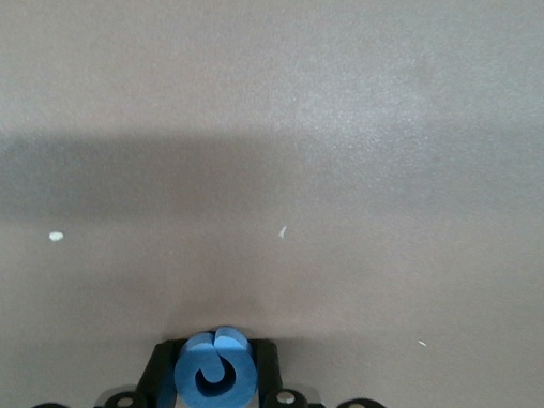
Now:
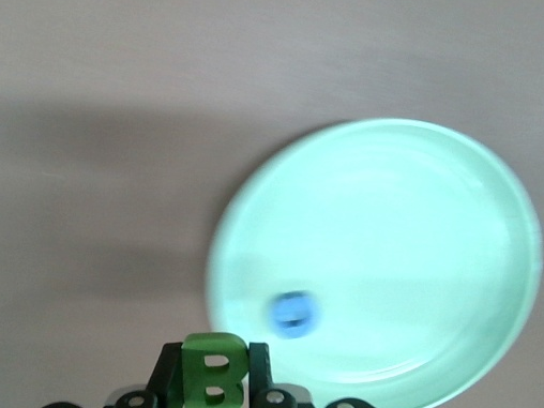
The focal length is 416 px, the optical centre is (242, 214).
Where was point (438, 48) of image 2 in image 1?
out of view
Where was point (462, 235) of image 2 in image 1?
out of view
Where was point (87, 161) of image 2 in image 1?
[468, 317]
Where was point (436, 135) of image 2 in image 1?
out of view
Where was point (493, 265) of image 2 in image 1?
out of view
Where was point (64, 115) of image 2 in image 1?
[437, 251]
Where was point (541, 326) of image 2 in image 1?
out of view
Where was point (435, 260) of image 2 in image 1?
out of view
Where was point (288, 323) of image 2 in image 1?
out of view
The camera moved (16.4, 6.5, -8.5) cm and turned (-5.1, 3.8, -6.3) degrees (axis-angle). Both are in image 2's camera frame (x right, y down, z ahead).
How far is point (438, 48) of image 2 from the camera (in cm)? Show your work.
Same point in image 1: out of view, so can't triangulate
Depth ≈ 24.2 cm
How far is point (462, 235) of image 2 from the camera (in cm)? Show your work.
Same point in image 1: out of view, so can't triangulate
Depth ≈ 26.8 cm
